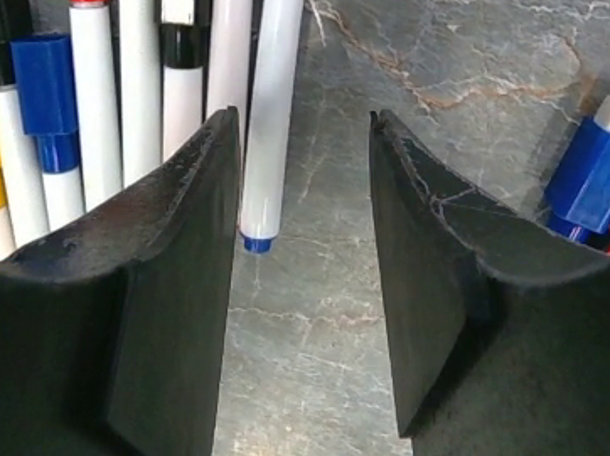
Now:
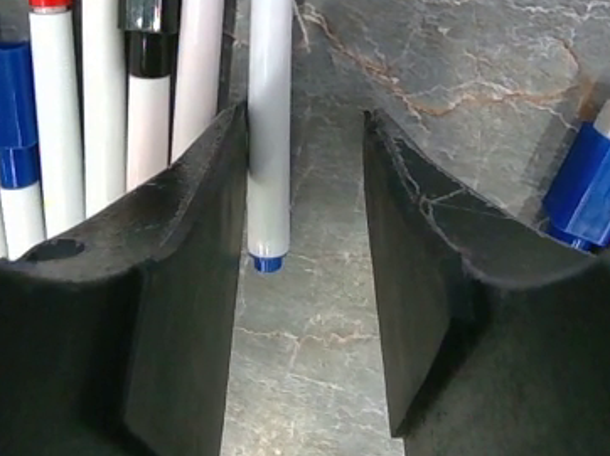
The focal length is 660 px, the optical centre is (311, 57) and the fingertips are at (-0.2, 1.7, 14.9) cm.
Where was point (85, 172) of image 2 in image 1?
[122, 158]
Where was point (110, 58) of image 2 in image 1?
[145, 50]
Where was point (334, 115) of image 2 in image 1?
[348, 106]
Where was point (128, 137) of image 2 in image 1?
[164, 125]
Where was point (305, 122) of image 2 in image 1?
[320, 113]
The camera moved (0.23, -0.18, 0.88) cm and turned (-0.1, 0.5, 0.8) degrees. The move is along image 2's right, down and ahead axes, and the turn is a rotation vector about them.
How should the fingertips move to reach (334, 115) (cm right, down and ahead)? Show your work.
Same point in image 1: (348, 106)
Lens distortion: small
With the camera's turn undone = (348, 106) rotated by (0.1, -0.5, -0.8) degrees = (343, 104)
Shift in y = 104 - 115 = -11 px
Pixels from centre = 104 - 57 = 47 px
Depth = (focal length * move down - pixels from centre * move ahead) / shift = (660 * (-0.18) - 47 * 0.88) / (-11) = (-118.8 - 41.36) / (-11) = -160.16 / (-11) = 14.6 cm
Right of the camera = (x - centre x) * depth / focal length = (334 - 311) * 14.6 / 660 = 0.5 cm
Down from the camera = (y - centre y) * depth / focal length = (115 - 57) * 14.6 / 660 = 1.3 cm
Offset = (right, down, depth) - fingertips = (0.5, 1.3, 14.6) - (-0.2, 1.7, 14.9) = (0.7, -0.4, -0.3) cm
Between the fingers? yes
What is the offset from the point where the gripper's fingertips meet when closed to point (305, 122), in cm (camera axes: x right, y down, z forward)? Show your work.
Same point in image 1: (320, 113)
Lens distortion: small
With the camera's turn undone = (320, 113) rotated by (0.1, -0.5, -0.8) degrees = (315, 112)
Shift in x = 315 - 305 = 10 px
Pixels from centre = 315 - 311 = 4 px
Depth = (focal length * move right - pixels from centre * move ahead) / shift = (660 * 0.23 - 4 * 0.88) / 10 = (151.8 - 3.52) / 10 = 148.28 / 10 = 14.8 cm
Right of the camera = (x - centre x) * depth / focal length = (305 - 311) * 14.8 / 660 = -0.1 cm
Down from the camera = (y - centre y) * depth / focal length = (122 - 57) * 14.8 / 660 = 1.5 cm
Offset = (right, down, depth) - fingertips = (-0.1, 1.5, 14.8) - (-0.2, 1.7, 14.9) = (0.1, -0.2, -0.1) cm
Between the fingers? yes
